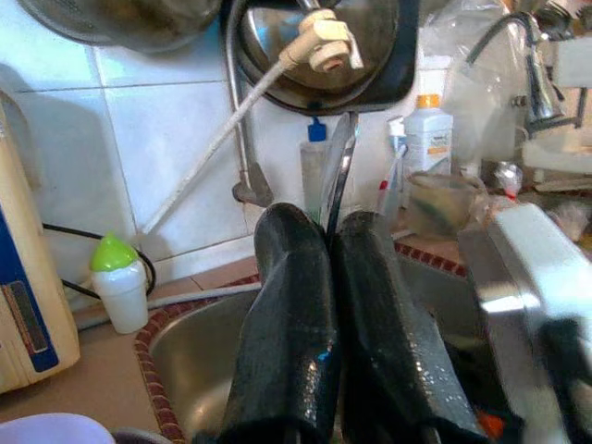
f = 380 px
Between point (x=222, y=240) and point (x=152, y=421), the one closer to the camera is point (x=152, y=421).
The distance between the camera and point (x=89, y=287) comes out to 19 in.
The real-world distance between point (x=152, y=421) and point (x=405, y=87) is approximately 25 in.
The range from the camera to point (x=29, y=93) is 16 in.
Relative to the camera, point (x=405, y=87) sits at a depth of 26 in.
Between point (x=462, y=182) and point (x=137, y=173), the greater distance from the camera belongs to point (x=462, y=182).
Going straight from point (x=462, y=182) to point (x=222, y=240) covers 16 in.
